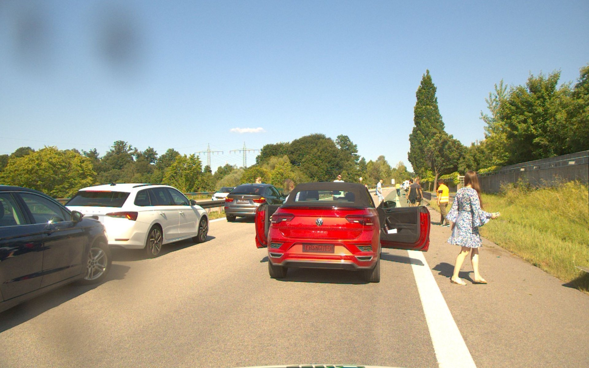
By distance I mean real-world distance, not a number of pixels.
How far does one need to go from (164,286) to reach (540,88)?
2685 cm

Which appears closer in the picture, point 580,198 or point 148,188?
point 148,188

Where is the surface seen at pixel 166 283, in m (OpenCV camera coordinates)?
(-2.02, 1.49, 7.55)

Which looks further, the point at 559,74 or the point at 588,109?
the point at 559,74

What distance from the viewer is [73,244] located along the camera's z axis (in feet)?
21.8

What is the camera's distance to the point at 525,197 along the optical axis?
76.2ft

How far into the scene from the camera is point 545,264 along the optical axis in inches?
374

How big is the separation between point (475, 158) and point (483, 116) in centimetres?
865

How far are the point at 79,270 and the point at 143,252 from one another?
2935 mm

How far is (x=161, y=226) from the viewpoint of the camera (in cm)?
1046

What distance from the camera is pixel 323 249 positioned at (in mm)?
7397

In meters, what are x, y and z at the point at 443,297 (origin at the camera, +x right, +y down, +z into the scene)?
(1.96, 1.50, 6.73)

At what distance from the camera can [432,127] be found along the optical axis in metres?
62.3

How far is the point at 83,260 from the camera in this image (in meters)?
7.01

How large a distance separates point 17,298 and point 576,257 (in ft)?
28.9

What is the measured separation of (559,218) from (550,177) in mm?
7611

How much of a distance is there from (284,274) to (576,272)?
194 inches

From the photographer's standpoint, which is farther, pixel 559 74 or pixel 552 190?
pixel 559 74

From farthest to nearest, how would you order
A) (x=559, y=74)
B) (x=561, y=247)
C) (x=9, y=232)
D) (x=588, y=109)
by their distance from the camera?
(x=559, y=74) > (x=588, y=109) > (x=561, y=247) > (x=9, y=232)

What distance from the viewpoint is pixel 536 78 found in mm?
28763

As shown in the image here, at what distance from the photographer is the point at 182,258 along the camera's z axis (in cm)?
1011

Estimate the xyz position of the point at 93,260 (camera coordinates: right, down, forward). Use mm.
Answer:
(-3084, 1138, 7416)

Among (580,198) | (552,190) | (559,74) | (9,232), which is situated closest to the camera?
(9,232)
